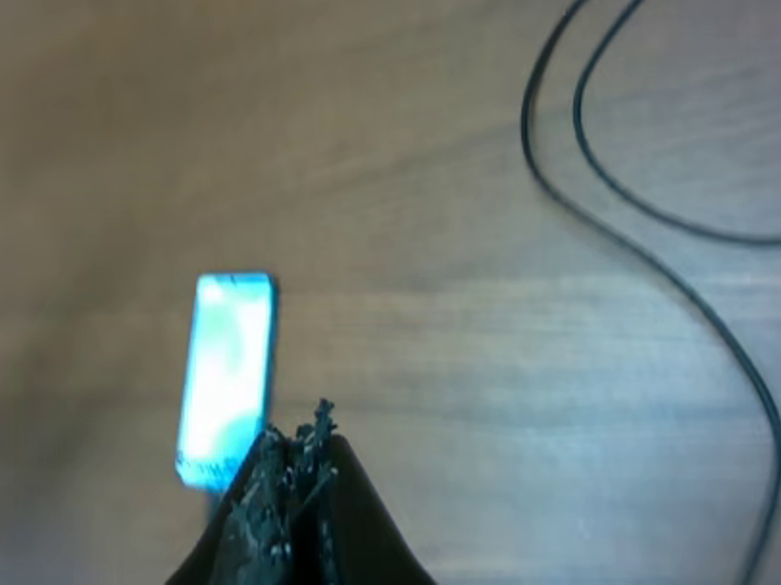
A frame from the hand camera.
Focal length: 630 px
Prompt: What is the longest measurement of the phone (inches)? Round it. Leave out the unit.
Response: 6

